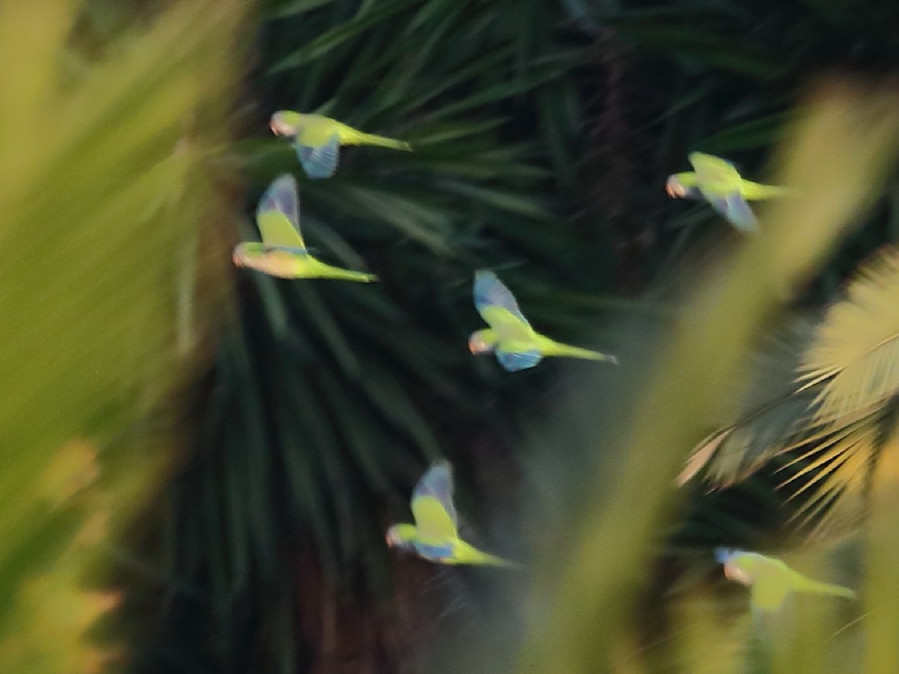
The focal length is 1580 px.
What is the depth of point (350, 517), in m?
3.568
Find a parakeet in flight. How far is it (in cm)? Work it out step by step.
Location: (514, 330)
Edge pixels: (473, 302), (616, 362)
Span in the image = √((616 - 473)² + (362 - 302)²) = 155 px
True span ≈ 30.0 cm
Distance = focal length × true span / span in the image = 1580 × 30.0 / 155 = 305.8 cm
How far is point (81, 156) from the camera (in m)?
1.809
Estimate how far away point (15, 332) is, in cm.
177.3
